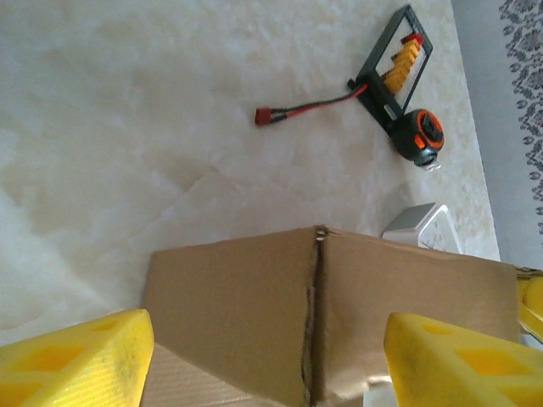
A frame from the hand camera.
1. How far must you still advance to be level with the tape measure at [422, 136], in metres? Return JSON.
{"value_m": 0.281}
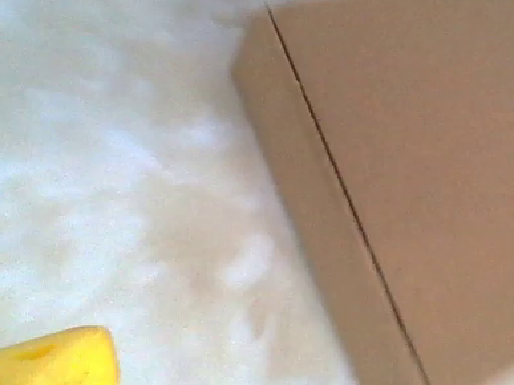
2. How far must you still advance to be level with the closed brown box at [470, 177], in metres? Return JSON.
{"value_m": 0.108}
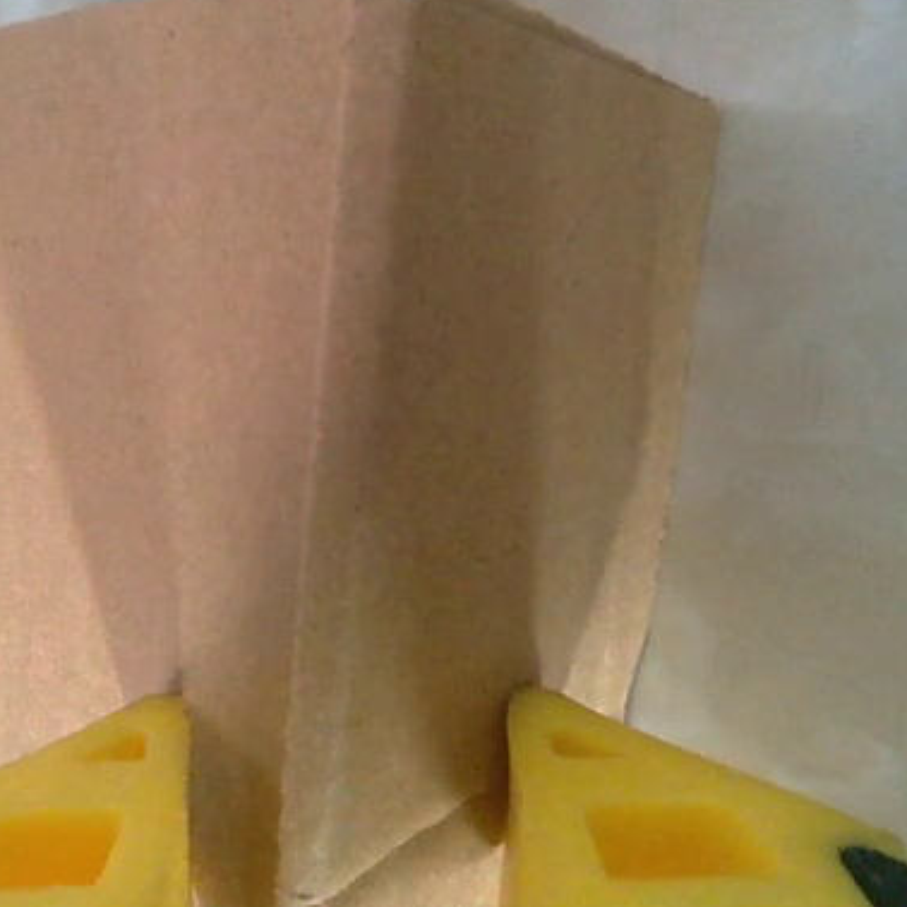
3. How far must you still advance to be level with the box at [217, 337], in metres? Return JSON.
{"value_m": 0.005}
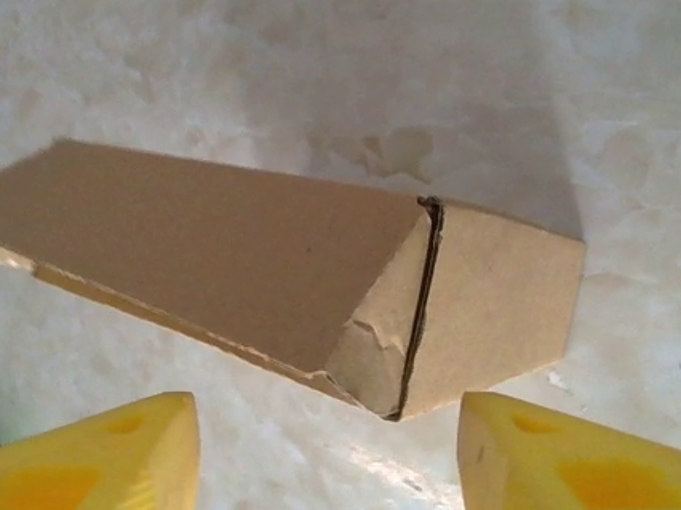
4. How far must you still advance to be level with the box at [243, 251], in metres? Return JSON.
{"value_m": 0.053}
